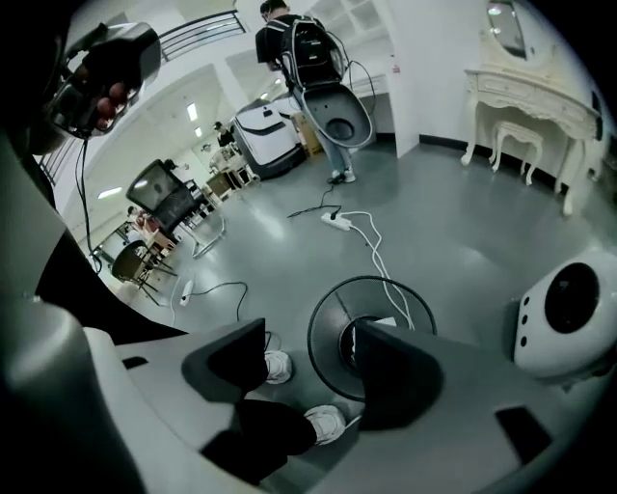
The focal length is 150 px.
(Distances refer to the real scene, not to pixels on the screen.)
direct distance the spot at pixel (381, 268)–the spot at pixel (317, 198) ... 30 inches
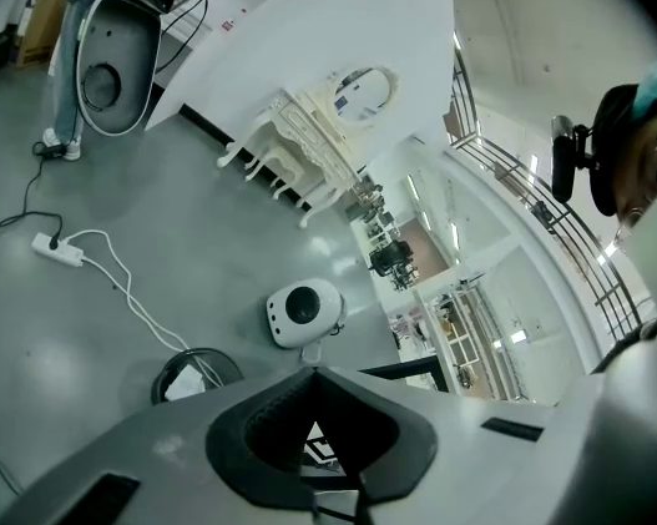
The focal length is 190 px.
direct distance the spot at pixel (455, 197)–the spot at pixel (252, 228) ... 199 inches
